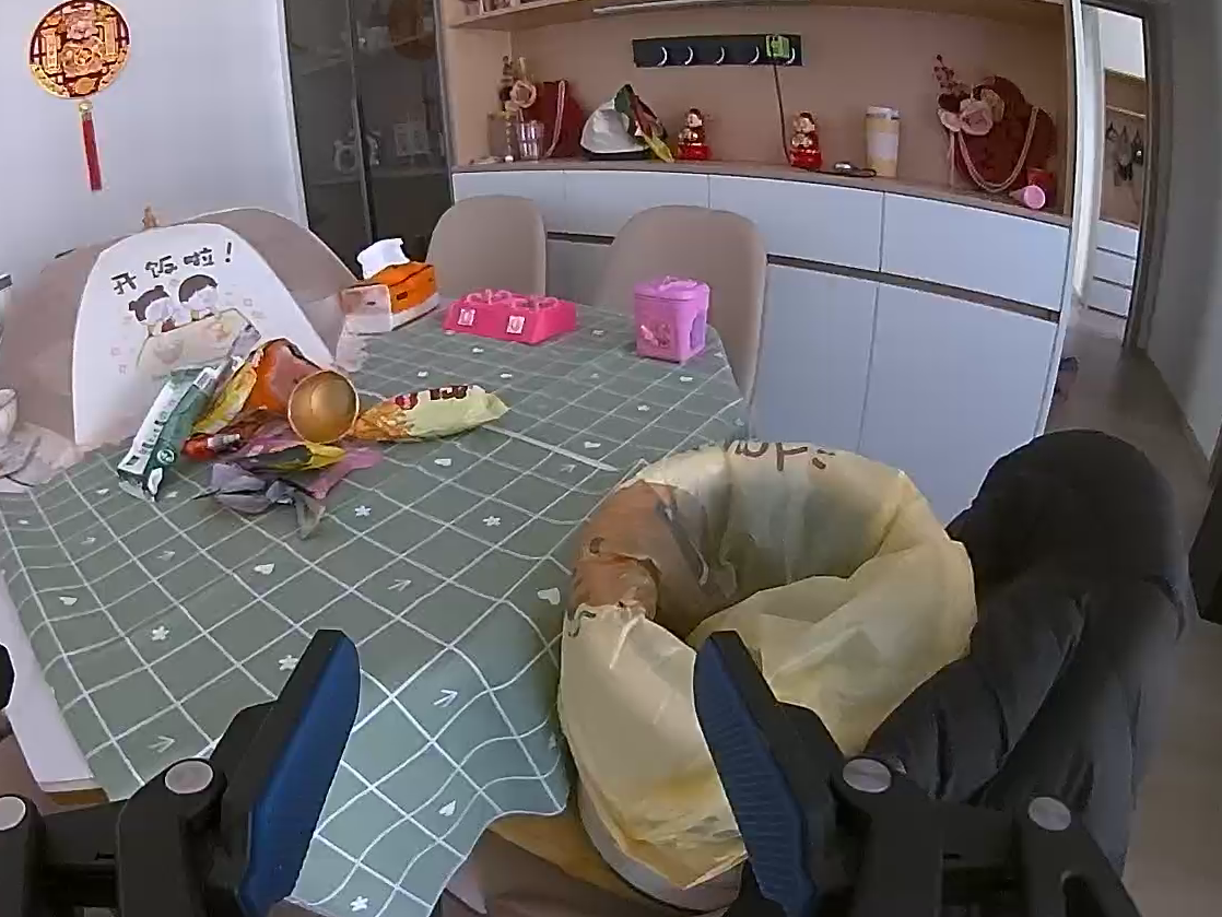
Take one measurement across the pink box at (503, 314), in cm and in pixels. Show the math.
Actual size: about 18.9 cm
Edges: (449, 307), (575, 325)
Size in the image = sqrt((575 - 449)^2 + (325 - 307)^2) = 127 px
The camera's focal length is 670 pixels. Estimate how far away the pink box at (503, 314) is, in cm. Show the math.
Distance from the camera = focal length * actual size / size in the image = 670 * 18.9 / 127 = 99.7 cm
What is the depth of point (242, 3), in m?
1.888
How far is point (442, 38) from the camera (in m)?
1.670
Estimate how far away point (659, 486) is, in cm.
40.7
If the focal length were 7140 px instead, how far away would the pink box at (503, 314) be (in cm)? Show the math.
Distance from the camera = focal length * actual size / size in the image = 7140 * 18.9 / 127 = 1062.6 cm
